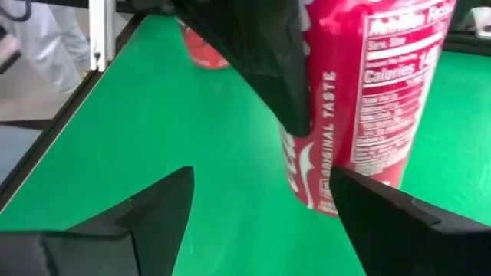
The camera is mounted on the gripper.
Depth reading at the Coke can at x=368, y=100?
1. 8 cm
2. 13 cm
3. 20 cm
1

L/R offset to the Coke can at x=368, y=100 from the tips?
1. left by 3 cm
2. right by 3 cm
2

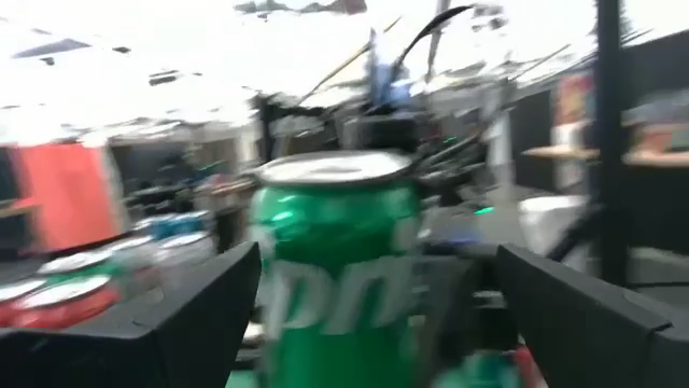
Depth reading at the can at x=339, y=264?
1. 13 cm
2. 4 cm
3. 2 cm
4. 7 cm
1

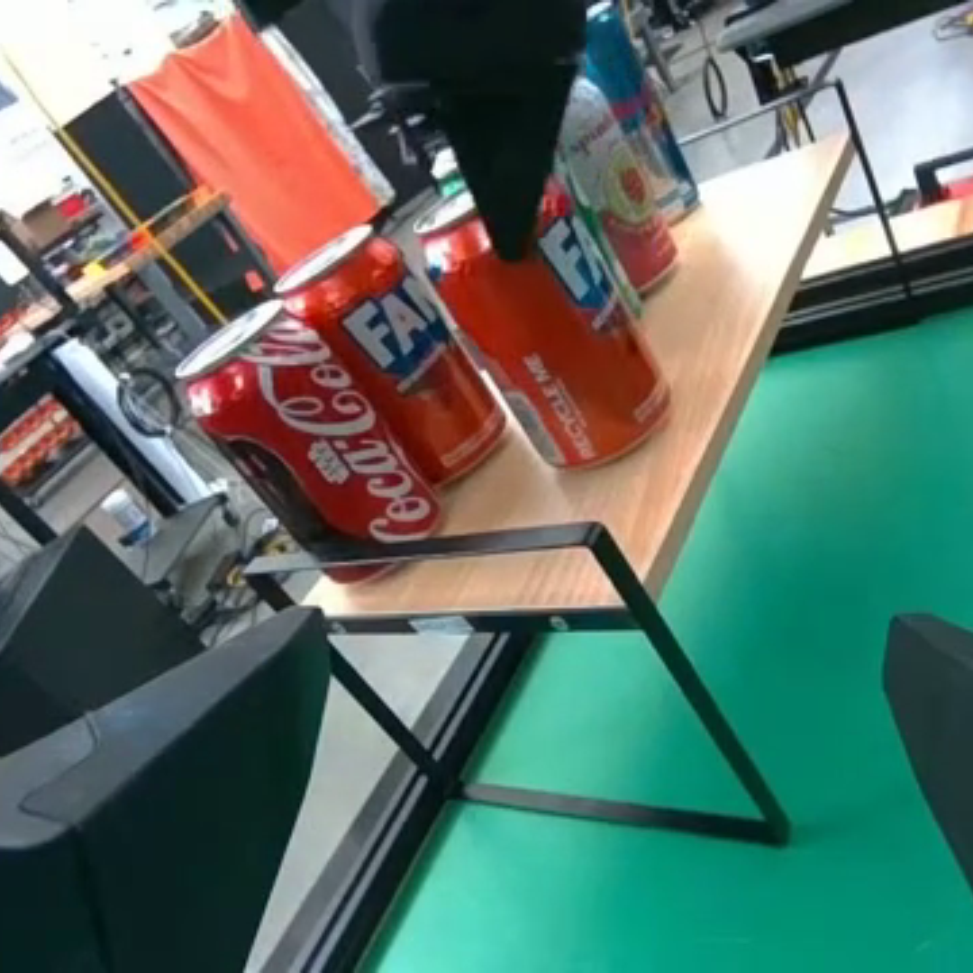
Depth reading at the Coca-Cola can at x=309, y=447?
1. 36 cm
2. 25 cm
1

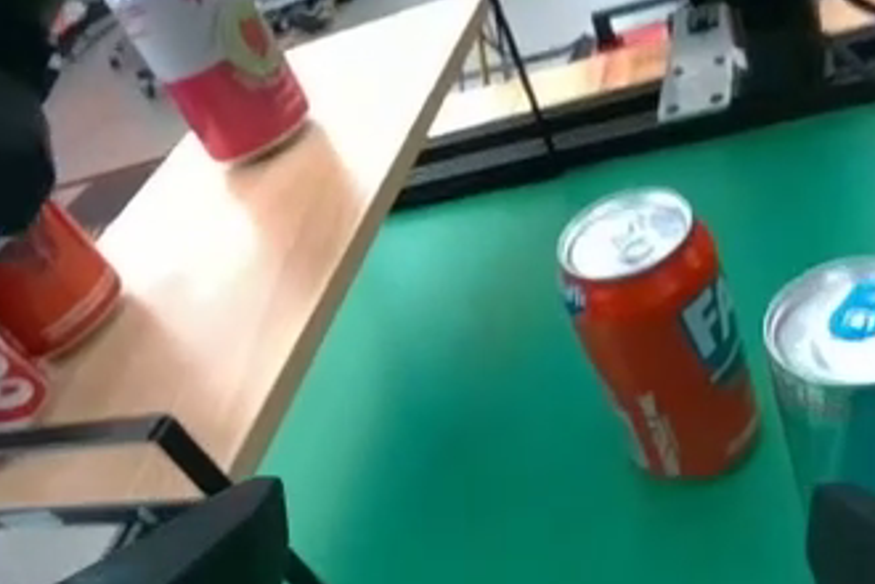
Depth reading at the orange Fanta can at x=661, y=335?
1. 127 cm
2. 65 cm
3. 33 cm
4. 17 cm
3

